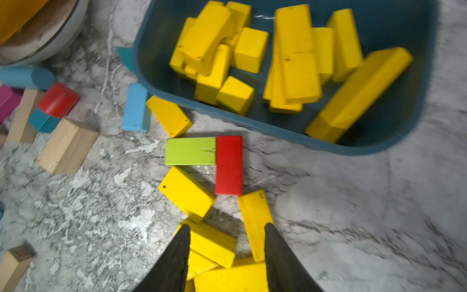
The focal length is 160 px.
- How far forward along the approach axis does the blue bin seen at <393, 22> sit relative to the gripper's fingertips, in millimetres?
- ~122 millimetres.
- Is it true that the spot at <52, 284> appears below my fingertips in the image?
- Yes.
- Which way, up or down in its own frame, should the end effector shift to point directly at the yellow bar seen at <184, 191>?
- Down.
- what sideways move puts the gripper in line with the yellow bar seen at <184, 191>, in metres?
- 0.049 metres left.
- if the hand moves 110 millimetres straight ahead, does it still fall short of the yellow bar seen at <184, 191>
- No.
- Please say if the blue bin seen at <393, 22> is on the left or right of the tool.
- Right.
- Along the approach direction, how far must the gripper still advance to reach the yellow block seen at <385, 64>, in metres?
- ~0.084 metres.
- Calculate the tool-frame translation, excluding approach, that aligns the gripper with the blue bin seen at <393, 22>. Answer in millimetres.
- 155 millimetres right, 113 millimetres up.
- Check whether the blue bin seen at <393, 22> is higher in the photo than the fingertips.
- Yes.
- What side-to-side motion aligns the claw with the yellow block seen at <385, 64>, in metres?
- 0.128 metres right.
